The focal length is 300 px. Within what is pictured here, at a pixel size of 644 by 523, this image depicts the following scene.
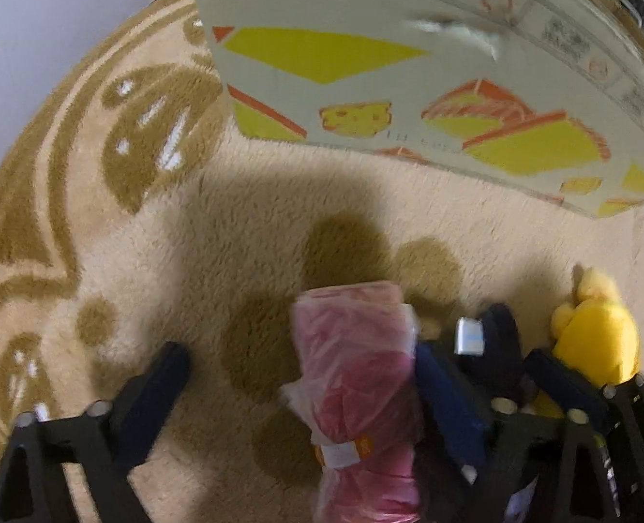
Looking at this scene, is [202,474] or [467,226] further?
[467,226]

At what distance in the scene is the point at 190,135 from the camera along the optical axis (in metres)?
0.114

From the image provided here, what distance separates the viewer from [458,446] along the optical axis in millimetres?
64

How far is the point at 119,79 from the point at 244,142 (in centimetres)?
11.0

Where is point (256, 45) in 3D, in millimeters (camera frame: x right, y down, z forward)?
(-18, -62, 68)

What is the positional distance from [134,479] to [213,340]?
0.247 ft

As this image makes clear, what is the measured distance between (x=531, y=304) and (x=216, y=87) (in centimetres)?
18.3

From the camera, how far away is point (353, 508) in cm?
7.2

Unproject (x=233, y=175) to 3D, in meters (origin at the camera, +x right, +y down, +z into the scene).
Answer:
(-0.034, -0.034, 0.110)

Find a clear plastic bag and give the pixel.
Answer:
(361, 382)

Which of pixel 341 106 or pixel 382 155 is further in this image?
pixel 382 155

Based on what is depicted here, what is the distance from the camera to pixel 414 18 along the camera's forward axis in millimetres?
52

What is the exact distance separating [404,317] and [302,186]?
61mm

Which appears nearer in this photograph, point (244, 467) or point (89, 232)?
point (244, 467)

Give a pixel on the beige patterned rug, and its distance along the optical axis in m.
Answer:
(87,236), 0.108 m

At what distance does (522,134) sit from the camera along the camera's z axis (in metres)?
0.089

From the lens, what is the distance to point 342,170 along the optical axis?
0.114 meters

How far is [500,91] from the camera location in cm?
7.1

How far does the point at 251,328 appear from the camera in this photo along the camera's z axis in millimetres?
98
